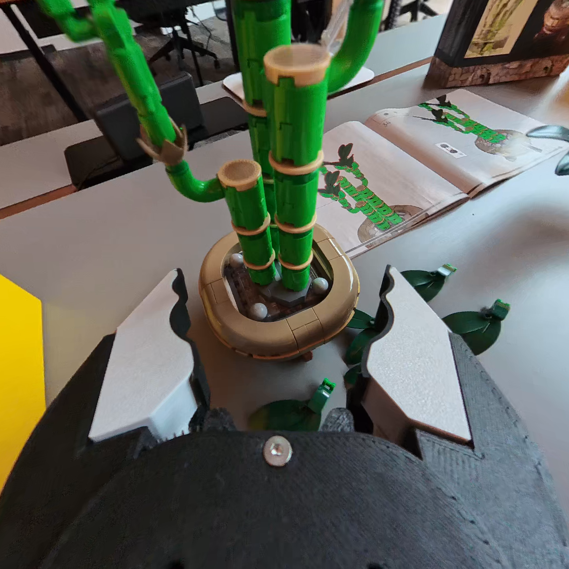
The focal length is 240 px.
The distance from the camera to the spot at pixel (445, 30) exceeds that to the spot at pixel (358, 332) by 17 cm.
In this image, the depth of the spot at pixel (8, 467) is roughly 12 cm.
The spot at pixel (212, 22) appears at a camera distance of 297 cm.
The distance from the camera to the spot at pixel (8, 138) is 179 cm.
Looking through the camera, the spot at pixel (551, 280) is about 19 cm away.
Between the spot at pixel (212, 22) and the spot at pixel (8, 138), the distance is 274 cm.
